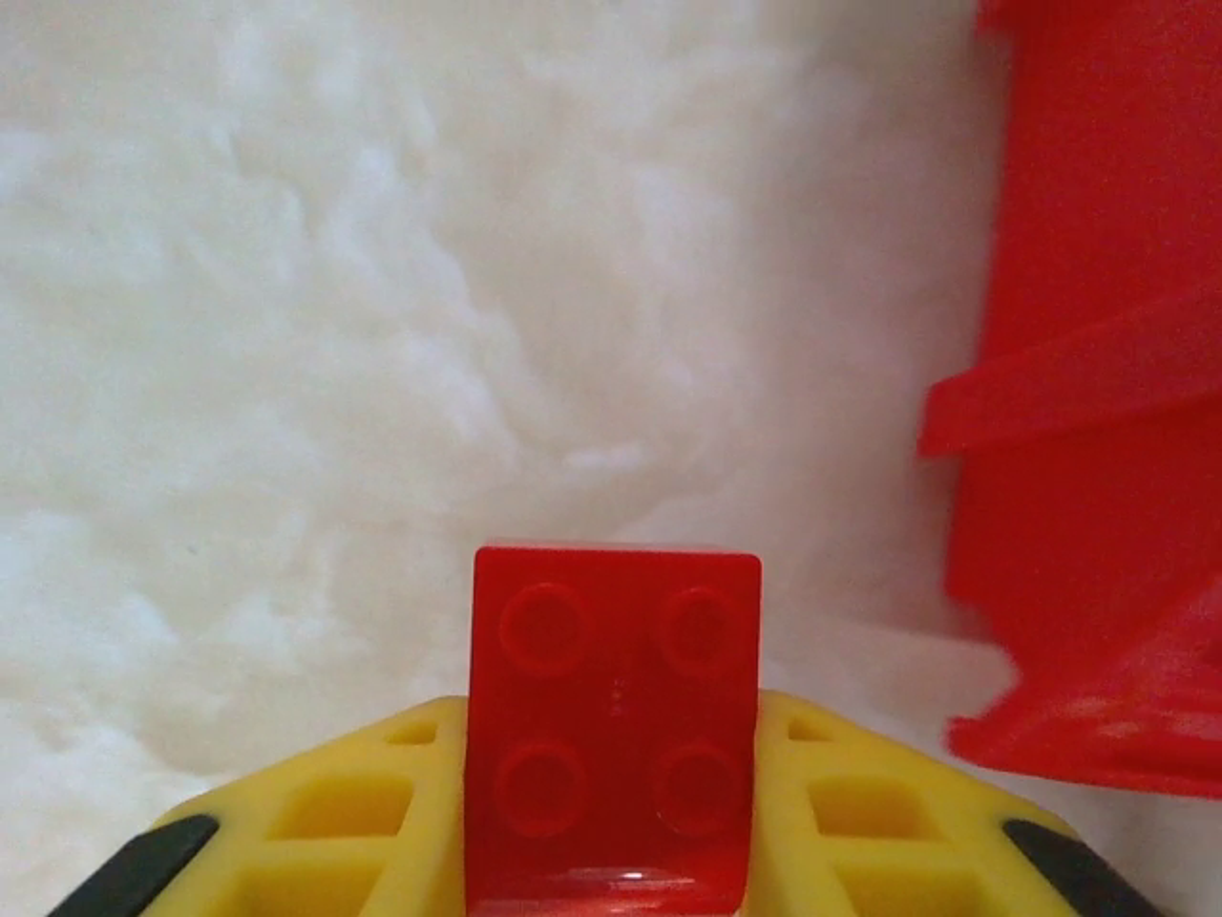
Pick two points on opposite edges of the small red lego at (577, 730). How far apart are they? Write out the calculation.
Real span ≈ 2.8 cm
Endpoints: (467, 728), (754, 734)
Apparent span = sqrt((754 - 467)^2 + (734 - 728)^2) = 287 px
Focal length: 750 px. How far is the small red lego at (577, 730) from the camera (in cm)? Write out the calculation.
Depth = focal length * real span / apparent span = 750 * 2.8 / 287 = 7.3 cm
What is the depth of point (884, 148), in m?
0.152
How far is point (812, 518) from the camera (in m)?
0.141
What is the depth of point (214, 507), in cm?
12.9
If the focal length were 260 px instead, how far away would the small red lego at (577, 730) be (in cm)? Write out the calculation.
Depth = focal length * real span / apparent span = 260 * 2.8 / 287 = 2.5 cm
